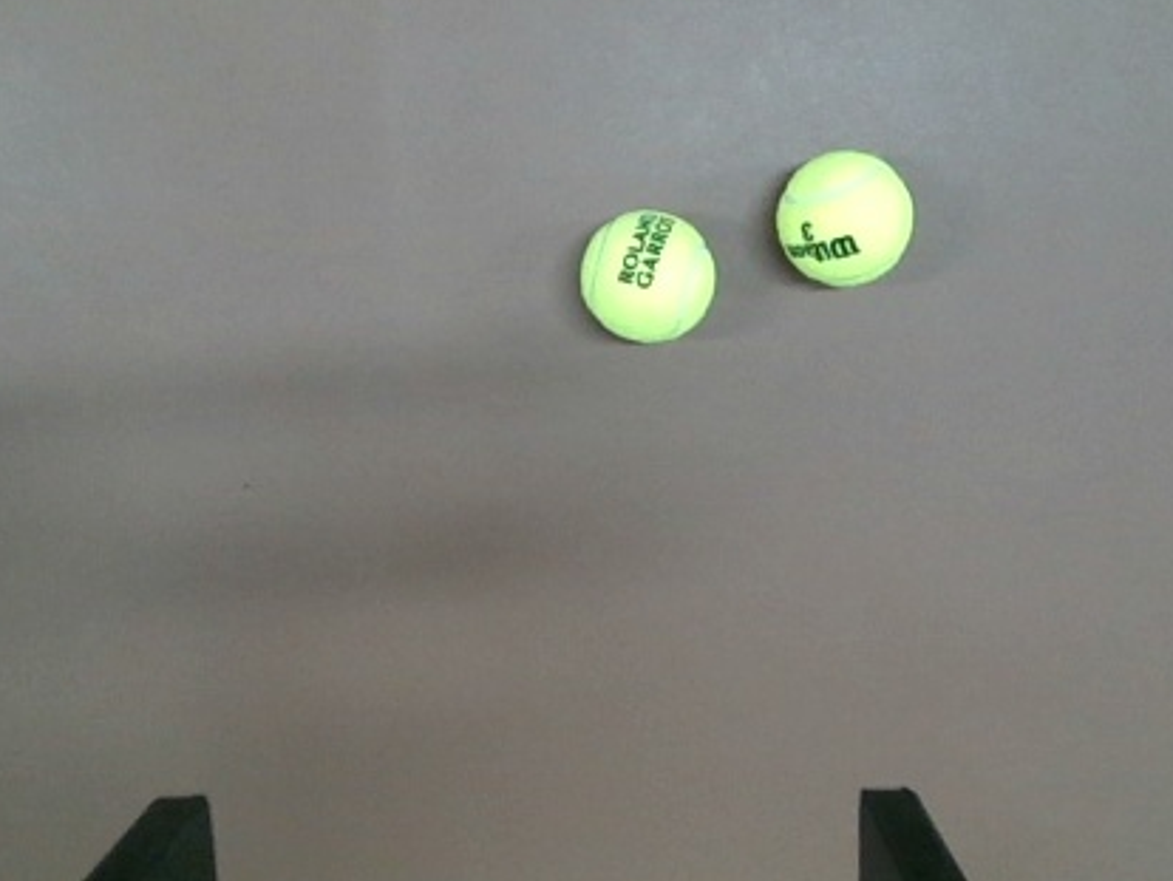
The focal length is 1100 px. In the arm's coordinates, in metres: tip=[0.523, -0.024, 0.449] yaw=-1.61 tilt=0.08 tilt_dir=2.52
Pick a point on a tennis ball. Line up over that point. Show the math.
Tennis ball: at (644, 273)
Going straight down, the gripper lands at: (617, 372)
Error right in the image ≈ 0.016 m
Error up in the image ≈ 0.058 m
Image right, in the arm's axes = (cos(yaw), sin(yaw)) = (cos(-1.61), sin(-1.61)) = (-0.039, -0.999)
Image up, in the arm's axes = (-sin(yaw), cos(yaw)) = (0.999, -0.039)
Move = error right · image right + error up · image up = 0.016 · (-0.039, -0.999) + 0.058 · (0.999, -0.039) = (0.057, -0.018) m
Target = tip + move = (0.523, -0.024) + (0.057, -0.018) = (0.580, -0.042) m
Length of the move = √(0.057² + (-0.018)²) = 0.060 m
Lined up already (within 0.02 m)? 0.060 ≥ 0.02, so no
